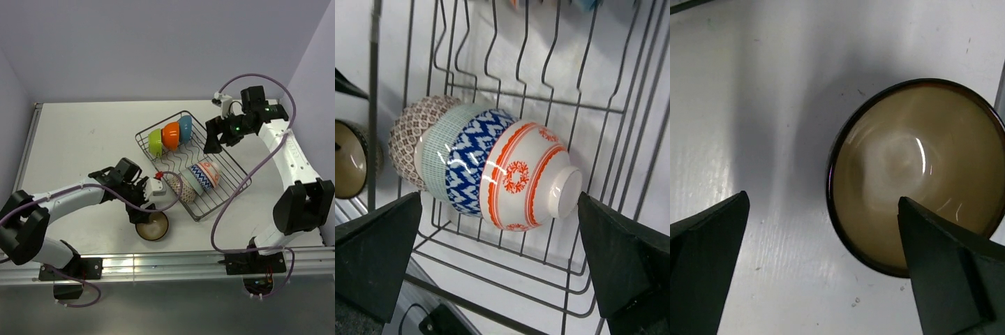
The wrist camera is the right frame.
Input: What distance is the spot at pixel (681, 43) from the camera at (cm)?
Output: Approximately 16.9cm
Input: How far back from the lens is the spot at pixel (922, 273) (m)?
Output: Approximately 0.108m
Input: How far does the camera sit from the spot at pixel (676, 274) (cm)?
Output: Approximately 8.1cm
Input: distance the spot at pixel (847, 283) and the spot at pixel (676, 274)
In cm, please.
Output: Approximately 15.9cm
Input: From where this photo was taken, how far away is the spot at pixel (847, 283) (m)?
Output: Approximately 0.217m
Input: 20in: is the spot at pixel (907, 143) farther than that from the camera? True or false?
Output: False
